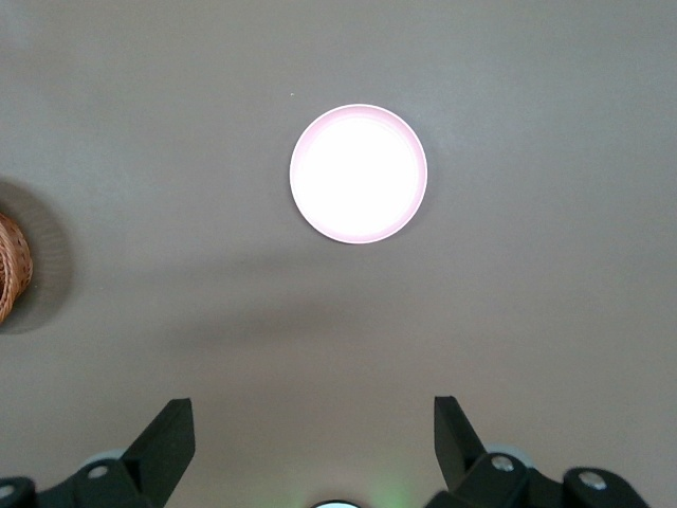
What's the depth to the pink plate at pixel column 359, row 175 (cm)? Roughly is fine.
It's 60 cm away.

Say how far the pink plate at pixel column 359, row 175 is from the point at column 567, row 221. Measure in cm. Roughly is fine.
That's roughly 33 cm.

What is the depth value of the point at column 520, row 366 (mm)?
It's roughly 662 mm from the lens.

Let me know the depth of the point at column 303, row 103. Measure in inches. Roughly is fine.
It's about 23 in away.

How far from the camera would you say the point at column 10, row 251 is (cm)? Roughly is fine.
57 cm.

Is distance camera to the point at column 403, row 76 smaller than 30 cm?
Nope

